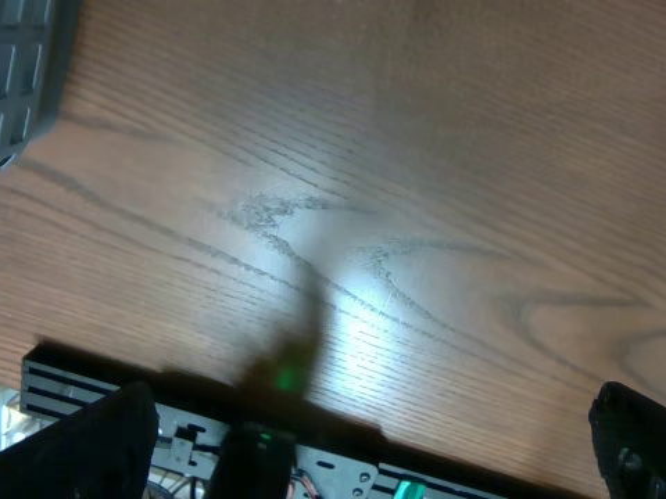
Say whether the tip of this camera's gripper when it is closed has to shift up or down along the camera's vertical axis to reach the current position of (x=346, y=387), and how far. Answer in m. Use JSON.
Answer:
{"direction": "down", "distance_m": 0.084}

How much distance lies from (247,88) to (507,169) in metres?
0.182

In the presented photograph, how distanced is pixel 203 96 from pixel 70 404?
0.935 ft

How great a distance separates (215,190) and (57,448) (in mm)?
269

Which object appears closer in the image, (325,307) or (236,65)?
(236,65)

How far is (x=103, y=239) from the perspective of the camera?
0.353 metres

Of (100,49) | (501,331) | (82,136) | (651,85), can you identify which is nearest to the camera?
(651,85)

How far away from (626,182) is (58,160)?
1.307ft

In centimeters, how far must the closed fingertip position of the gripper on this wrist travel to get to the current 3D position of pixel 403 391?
30.4

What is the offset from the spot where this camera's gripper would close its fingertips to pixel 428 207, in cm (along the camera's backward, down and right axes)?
(-22.2, -6.4, 6.1)

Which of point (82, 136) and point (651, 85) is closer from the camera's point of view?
point (651, 85)

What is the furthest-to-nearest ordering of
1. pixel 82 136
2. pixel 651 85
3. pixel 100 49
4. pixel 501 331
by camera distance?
pixel 501 331 > pixel 82 136 > pixel 100 49 > pixel 651 85

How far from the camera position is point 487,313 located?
1.132ft

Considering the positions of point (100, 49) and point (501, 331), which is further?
point (501, 331)

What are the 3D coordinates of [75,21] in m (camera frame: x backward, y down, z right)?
(-0.293, -0.142, -0.160)

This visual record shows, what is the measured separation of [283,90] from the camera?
0.975 ft

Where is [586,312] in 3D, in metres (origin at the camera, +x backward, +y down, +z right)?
(-0.336, 0.049, 0.198)

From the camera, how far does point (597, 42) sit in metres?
0.265

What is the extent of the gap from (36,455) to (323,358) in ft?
1.030

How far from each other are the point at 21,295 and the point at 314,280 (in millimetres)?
239

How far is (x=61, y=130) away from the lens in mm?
324

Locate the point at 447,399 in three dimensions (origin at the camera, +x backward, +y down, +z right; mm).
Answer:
(-381, 130, 99)

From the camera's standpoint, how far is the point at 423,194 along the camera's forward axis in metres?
0.314

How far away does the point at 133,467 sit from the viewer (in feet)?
0.306

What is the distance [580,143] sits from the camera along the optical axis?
0.948 feet

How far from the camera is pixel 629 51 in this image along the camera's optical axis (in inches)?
10.41

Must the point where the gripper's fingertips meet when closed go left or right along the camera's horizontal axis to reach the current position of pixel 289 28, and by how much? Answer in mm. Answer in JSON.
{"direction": "left", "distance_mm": 33}
